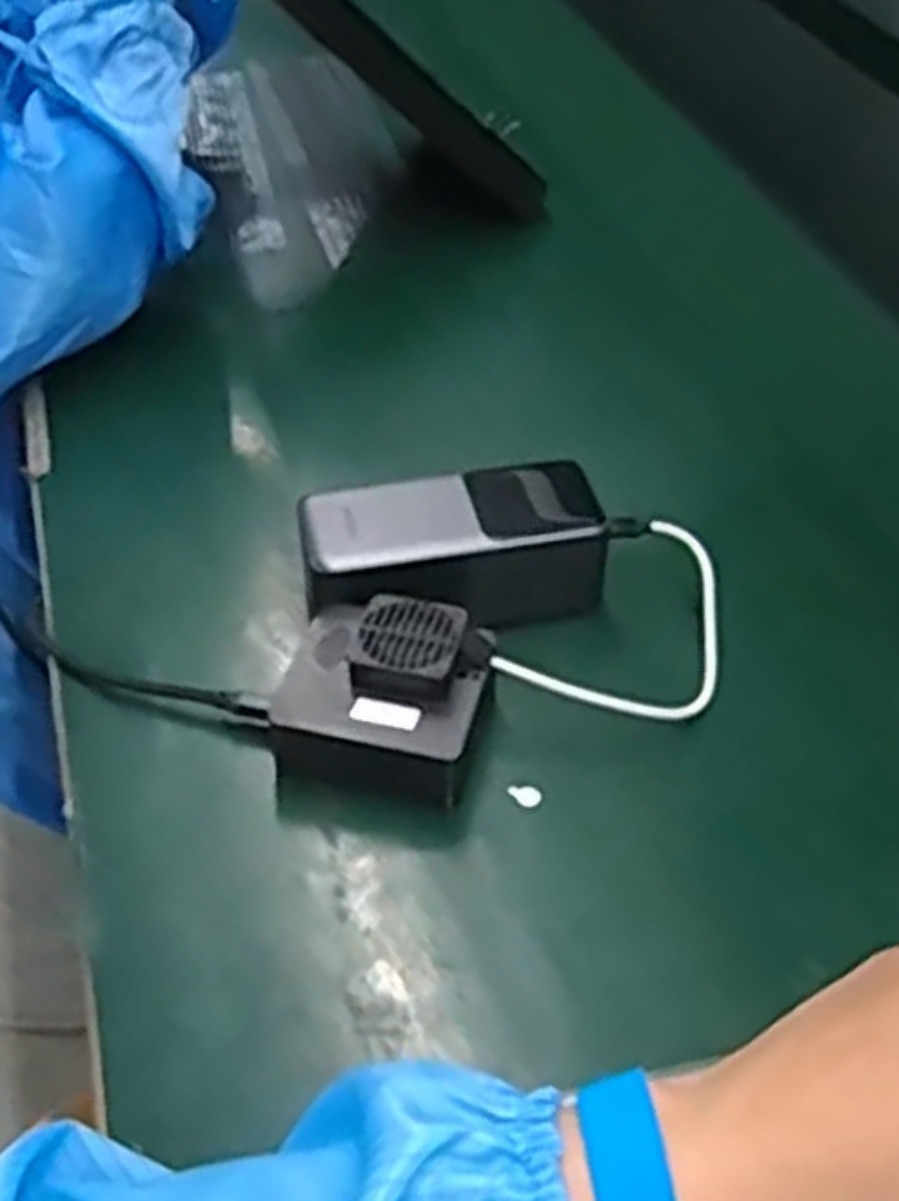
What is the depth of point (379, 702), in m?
0.471
